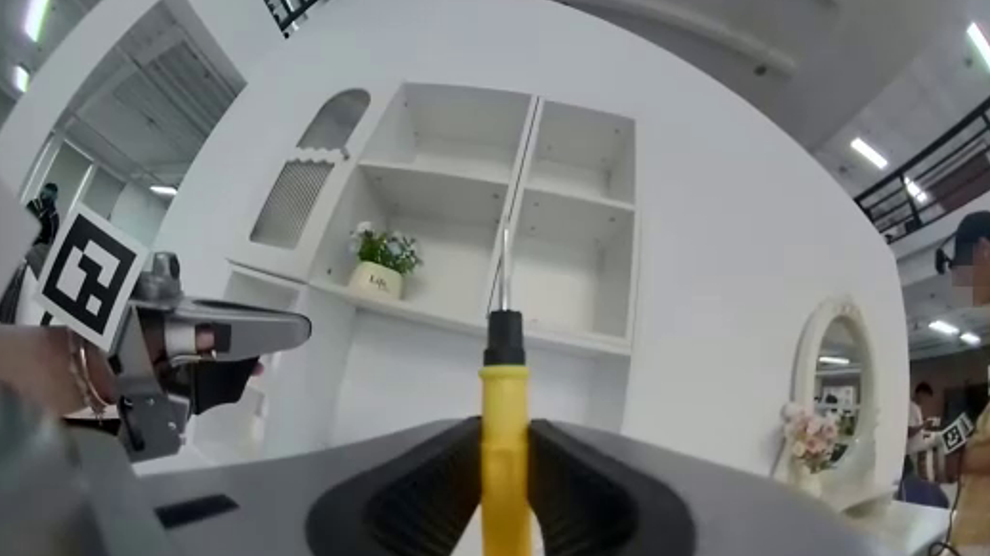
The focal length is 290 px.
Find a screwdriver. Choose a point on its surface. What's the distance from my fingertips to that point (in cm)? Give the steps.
Where the fingertips would meet: pixel (493, 411), depth ≈ 10.7 cm
Screwdriver: pixel (505, 495), depth ≈ 9.7 cm
Forward = object depth - fingertip depth = 9.7 - 10.7 = -1.0 cm
Right of the fingertips ≈ 0.5 cm
Down from the fingertips ≈ 3.3 cm
Total distance = √(forward² + right² + down²) = √((-1.0)² + 0.5² + 3.3²) = 3.5 cm
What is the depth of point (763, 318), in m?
0.785
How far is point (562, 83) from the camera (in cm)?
105.8
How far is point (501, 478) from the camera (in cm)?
9.8
